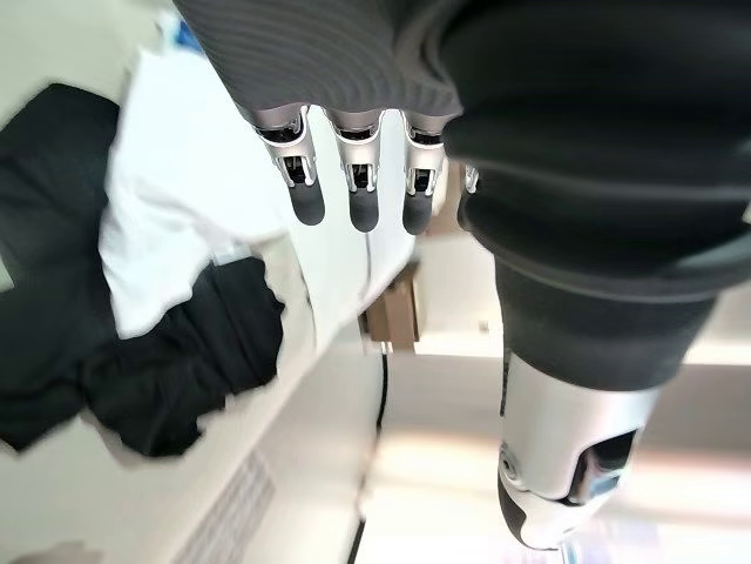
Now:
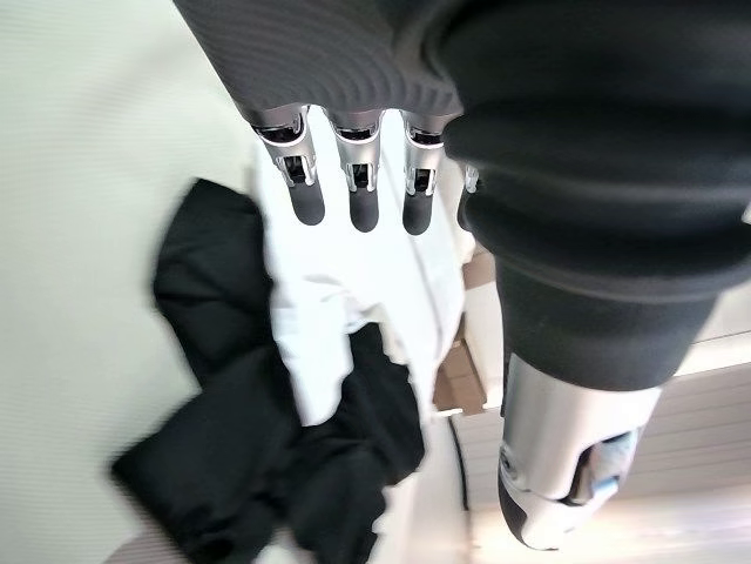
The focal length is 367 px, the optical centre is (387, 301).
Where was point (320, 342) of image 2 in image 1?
[147, 266]
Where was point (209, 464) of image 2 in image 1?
[11, 347]
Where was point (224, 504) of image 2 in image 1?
[24, 380]
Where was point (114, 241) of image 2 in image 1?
out of view
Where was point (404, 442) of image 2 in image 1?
[249, 364]
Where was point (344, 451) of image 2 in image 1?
[164, 361]
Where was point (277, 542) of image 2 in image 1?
[85, 418]
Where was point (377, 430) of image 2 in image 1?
[215, 350]
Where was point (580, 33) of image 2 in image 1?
on the gripper
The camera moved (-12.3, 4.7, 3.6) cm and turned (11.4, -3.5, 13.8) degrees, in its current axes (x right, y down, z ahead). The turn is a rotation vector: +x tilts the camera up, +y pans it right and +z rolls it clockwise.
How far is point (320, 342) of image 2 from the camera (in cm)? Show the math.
Match in image 1: (147, 266)
Lens distortion: small
Without the rotation = (147, 266) rotated by (-11.4, 3.5, -13.8) degrees = (181, 393)
Shift in x = 181 - 320 = -139 px
Pixels from centre = 181 - 387 = -206 px
Depth = (focal length * move right - pixels from centre * move ahead) / shift = (367 * (-12.3) - (-206) * 3.6) / (-139) = (-4514.1 - (-741.6)) / (-139) = -3772.5 / (-139) = 27.1 cm
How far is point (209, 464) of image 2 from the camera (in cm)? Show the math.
Match in image 1: (11, 347)
Lens distortion: small
Without the rotation = (11, 347) rotated by (-11.4, 3.5, -13.8) degrees = (61, 507)
Shift in x = 61 - 209 = -148 px
Pixels from centre = 61 - 387 = -326 px
Depth = (focal length * move right - pixels from centre * move ahead) / shift = (367 * (-12.3) - (-326) * 3.6) / (-148) = (-4514.1 - (-1173.6)) / (-148) = -3340.5 / (-148) = 22.6 cm
